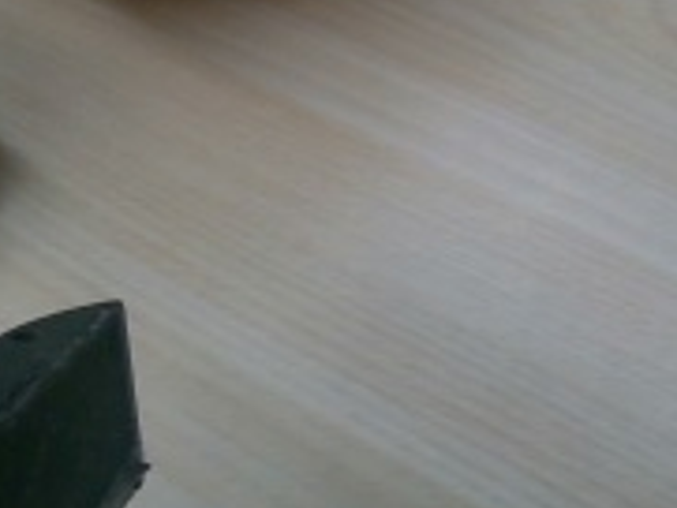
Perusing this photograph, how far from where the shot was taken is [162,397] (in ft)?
0.455

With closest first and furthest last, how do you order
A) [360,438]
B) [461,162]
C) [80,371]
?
[80,371] → [360,438] → [461,162]

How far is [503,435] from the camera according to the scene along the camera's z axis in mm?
125

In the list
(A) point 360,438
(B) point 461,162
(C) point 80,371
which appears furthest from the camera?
(B) point 461,162

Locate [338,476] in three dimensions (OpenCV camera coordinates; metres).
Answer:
(0.000, 0.034, 0.126)

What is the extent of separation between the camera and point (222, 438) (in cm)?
13.3

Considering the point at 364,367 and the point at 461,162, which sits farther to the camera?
the point at 461,162

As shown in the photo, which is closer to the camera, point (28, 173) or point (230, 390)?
point (230, 390)

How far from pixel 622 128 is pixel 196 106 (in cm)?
8.7

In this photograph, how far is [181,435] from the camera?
5.29 inches

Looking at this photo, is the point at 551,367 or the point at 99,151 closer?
the point at 551,367

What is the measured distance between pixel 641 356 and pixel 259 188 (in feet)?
0.254

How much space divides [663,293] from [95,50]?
0.131 metres

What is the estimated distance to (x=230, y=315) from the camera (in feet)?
0.476

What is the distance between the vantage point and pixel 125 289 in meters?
0.152

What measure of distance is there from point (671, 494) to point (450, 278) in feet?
0.168

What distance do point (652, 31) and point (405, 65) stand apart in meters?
0.053

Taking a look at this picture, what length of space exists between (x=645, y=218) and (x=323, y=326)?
61mm

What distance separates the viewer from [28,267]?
157mm

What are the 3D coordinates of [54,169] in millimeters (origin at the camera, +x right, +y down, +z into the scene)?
(-55, -16, 170)

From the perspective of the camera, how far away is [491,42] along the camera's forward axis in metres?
0.172

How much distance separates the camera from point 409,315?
5.50 inches

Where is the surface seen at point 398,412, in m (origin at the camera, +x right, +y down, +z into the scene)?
(0.010, 0.026, 0.130)
